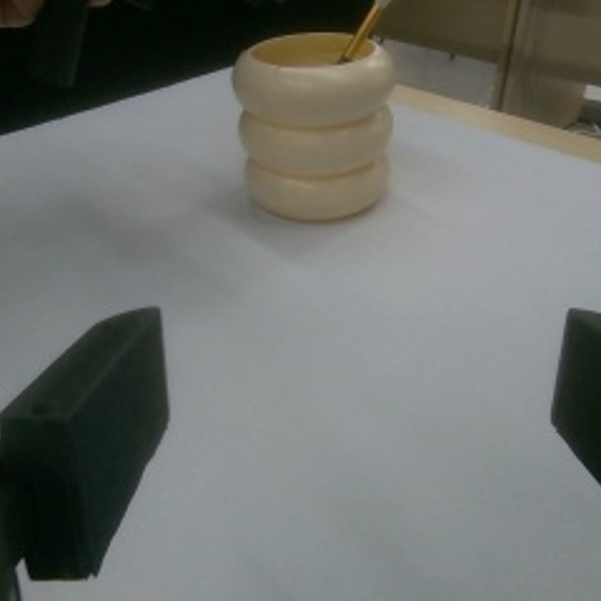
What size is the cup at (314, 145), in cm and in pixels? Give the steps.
True size ≈ 13.1 cm
Opposite edges: (314, 33), (314, 219)
Apparent size = 219 − 33 = 186 px
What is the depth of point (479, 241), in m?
0.344
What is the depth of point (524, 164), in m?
0.425
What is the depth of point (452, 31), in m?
1.779
